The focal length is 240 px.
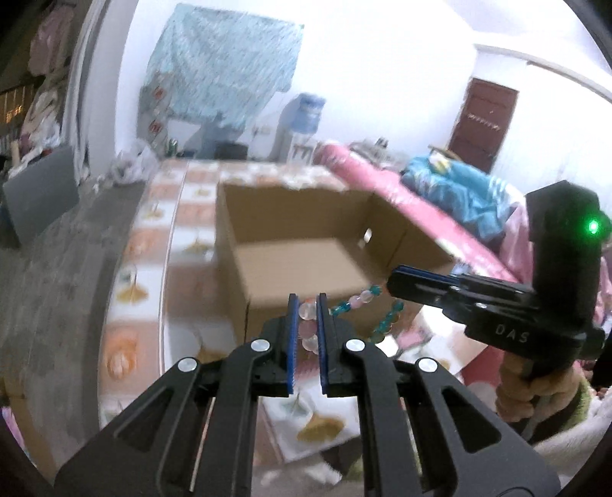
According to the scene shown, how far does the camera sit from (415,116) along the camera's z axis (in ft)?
7.677

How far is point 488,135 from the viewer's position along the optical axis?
2.114m

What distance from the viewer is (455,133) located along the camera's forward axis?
8.331 ft

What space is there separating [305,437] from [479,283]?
0.718 feet

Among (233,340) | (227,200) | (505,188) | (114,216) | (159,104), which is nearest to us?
(233,340)

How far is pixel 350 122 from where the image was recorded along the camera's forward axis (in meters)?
2.221

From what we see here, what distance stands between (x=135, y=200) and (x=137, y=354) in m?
1.358

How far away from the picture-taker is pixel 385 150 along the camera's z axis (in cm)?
103.8

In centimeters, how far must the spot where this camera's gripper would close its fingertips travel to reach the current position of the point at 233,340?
16.8

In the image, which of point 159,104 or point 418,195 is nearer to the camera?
point 418,195

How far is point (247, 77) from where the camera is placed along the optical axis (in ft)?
5.476

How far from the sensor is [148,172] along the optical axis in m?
1.411

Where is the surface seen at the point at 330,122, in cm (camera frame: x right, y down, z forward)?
(22.6, -123.3, 217.7)

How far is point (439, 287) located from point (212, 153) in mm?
2179

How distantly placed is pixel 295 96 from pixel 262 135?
0.498m

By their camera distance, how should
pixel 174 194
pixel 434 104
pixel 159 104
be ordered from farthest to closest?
pixel 434 104
pixel 159 104
pixel 174 194

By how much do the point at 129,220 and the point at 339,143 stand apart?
47.18 inches

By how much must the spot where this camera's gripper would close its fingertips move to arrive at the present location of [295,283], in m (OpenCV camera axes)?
(-0.019, 0.025, 0.221)

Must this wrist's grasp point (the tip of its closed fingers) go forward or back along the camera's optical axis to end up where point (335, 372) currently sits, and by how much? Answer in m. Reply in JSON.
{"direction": "back", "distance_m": 0.060}

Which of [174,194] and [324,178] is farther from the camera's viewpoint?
[324,178]

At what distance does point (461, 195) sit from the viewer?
0.718 meters

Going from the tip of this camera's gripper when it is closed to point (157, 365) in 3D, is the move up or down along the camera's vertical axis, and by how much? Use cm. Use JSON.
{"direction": "down", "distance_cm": 9.6}

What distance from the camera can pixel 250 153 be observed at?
2.156 metres

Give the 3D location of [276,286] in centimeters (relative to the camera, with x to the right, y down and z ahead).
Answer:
(-4.6, 6.2, 33.6)

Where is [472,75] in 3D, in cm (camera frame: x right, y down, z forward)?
(232.6, -238.9, 205.1)

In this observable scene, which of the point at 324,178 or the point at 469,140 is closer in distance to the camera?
the point at 324,178

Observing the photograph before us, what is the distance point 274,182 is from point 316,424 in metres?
0.600
